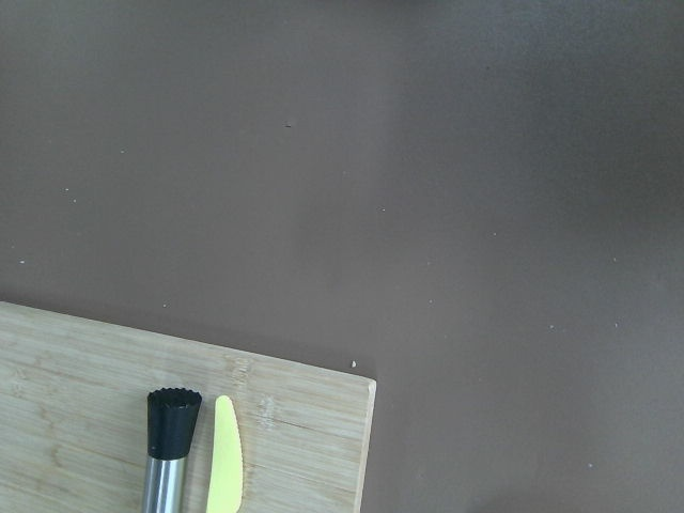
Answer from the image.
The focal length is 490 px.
Seen from the camera, which is farther off, point (414,486) or point (60,290)?
Point (60,290)
Between point (494,97) and point (60,290), how far is it (cm)?
33.6 centimetres
Range to point (545,258) (cm)?
28.1 centimetres
Point (494,97) is less than 61 centimetres from camera, true?
Yep
